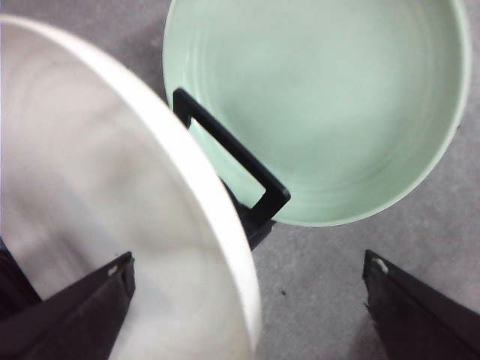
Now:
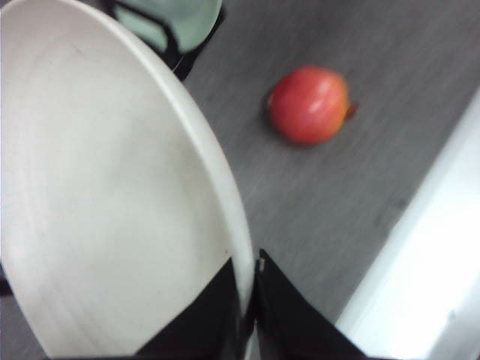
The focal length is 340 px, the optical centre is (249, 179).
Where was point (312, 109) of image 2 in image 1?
out of view
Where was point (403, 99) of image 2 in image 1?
out of view
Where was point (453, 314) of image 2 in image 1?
out of view
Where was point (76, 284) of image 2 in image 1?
out of view
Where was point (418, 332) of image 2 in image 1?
out of view
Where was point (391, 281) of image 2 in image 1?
out of view
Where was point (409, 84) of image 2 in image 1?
out of view
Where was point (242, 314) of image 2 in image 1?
on the gripper
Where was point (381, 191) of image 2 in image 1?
out of view
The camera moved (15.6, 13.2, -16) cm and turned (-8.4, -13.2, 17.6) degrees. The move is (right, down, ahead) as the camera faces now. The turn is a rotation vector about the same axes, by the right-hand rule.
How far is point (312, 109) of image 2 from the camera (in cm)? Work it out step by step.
In image 1: out of view, so can't triangulate
Depth by eye ≈ 33.5 cm
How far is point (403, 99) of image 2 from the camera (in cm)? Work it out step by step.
In image 1: out of view, so can't triangulate
Depth by eye ≈ 38.7 cm
